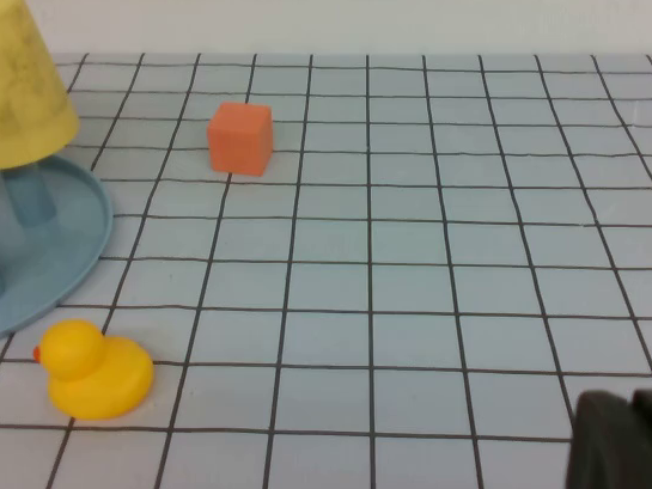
Input: I need to know if the spot at (20, 377) is closer than 30 inches to the camera. True or false?
Output: True
Input: Estimate depth: the spot at (134, 156). Reply in plain English.
Output: It's 21.8 inches away.
Input: What's the range from the camera to the spot at (79, 381)? Reply in plain English.
Output: It's roughly 14.2 inches from the lens.
Input: Let me know the depth of the spot at (134, 298). Reply in plain English.
Output: I'd say 17.4 inches.
Input: What's the camera depth reading for the spot at (379, 352)? Reply in plain English.
Output: Roughly 16.3 inches from the viewpoint.
